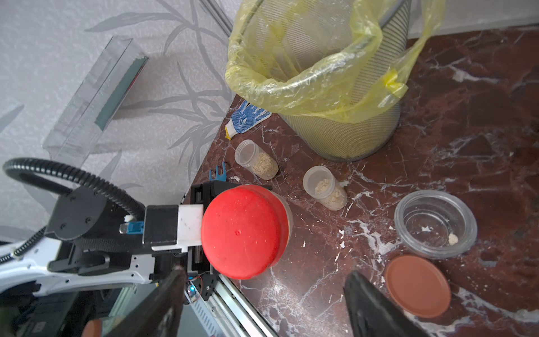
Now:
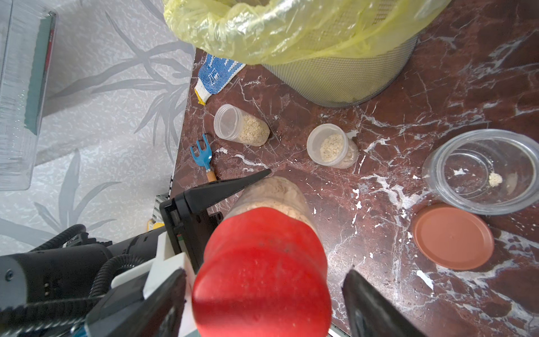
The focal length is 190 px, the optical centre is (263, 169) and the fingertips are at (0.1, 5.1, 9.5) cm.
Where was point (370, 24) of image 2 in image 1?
[348, 104]
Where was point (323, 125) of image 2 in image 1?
[318, 167]
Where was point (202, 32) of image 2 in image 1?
[246, 88]
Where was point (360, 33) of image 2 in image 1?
[342, 108]
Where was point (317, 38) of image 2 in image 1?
[315, 105]
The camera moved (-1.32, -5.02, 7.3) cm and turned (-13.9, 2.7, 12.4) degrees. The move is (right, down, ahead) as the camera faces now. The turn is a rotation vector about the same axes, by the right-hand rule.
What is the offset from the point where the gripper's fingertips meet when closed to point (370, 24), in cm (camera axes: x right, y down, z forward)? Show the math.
Same point in image 1: (348, 104)
Lens distortion: small
Without the rotation = (348, 104) rotated by (13.9, -2.7, -12.4) degrees = (325, 30)
Shift in x = 325 - 370 = -45 px
Pixels from centre = 325 - 263 = 62 px
Depth = (focal length * move right - pixels from centre * move ahead) / shift = (190 * (-1.32) - 62 * 7.3) / (-45) = (-250.8 - 452.6) / (-45) = -703.4 / (-45) = 15.6 cm
Right of the camera: about 8.8 cm
Down from the camera: about -11.2 cm
Offset = (right, down, depth) - fingertips = (8.8, -11.2, 15.6) - (0.1, 5.1, 9.5) = (8.7, -16.3, 6.1) cm
Between the fingers? no
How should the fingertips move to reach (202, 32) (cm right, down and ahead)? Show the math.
Same point in image 1: (246, 88)
Lens distortion: small
Without the rotation = (246, 88) rotated by (13.9, -2.7, -12.4) degrees = (209, 33)
Shift in x = 209 - 202 = 7 px, too small to triangulate
Depth: about 16.0 cm
Right of the camera: about -5.1 cm
Down from the camera: about -10.8 cm
Offset = (right, down, depth) - fingertips = (-5.1, -10.8, 16.0) - (0.1, 5.1, 9.5) = (-5.2, -15.9, 6.5) cm
Between the fingers? no
